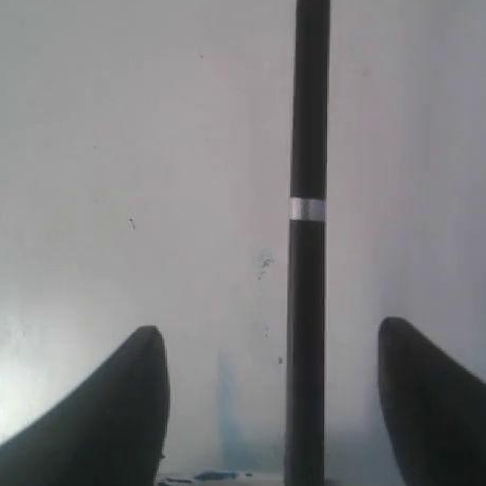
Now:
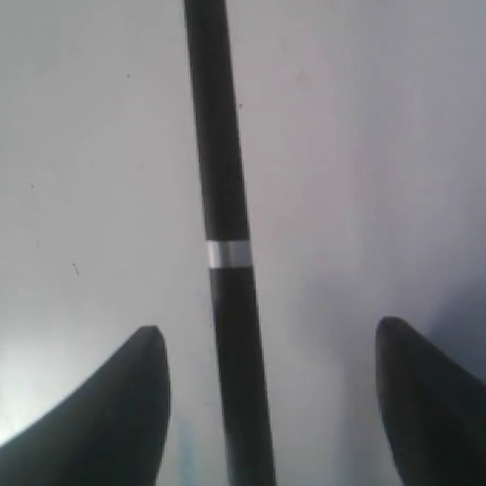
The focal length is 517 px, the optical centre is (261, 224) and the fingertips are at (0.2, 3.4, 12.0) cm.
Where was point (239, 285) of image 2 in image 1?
[313, 236]
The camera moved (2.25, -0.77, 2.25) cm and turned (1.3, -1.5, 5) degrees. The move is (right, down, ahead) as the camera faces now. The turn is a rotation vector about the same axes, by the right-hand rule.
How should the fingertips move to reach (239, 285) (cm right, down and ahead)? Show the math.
In image 1: (313, 236)
Lens distortion: small
Without the rotation = (313, 236) rotated by (-1.3, 1.5, -5) degrees = (328, 243)
Shift in x = 328 - 239 = 89 px
Pixels from centre = 328 - 261 = 67 px
Depth = (focal length × move right - pixels from centre × move ahead) / shift = (517 × 2.25 - 67 × 2.25) / 89 = (1163.25 - 150.75) / 89 = 1012.5 / 89 = 11.4 cm
Right of the camera = (x - centre x) × depth / focal length = (239 - 261) × 11.4 / 517 = -0.5 cm
Down from the camera = (y - centre y) × depth / focal length = (285 - 224) × 11.4 / 517 = 1.3 cm
Offset = (right, down, depth) - fingertips = (-0.5, 1.3, 11.4) - (0.2, 3.4, 12.0) = (-0.7, -2.1, -0.6) cm
Between the fingers? no
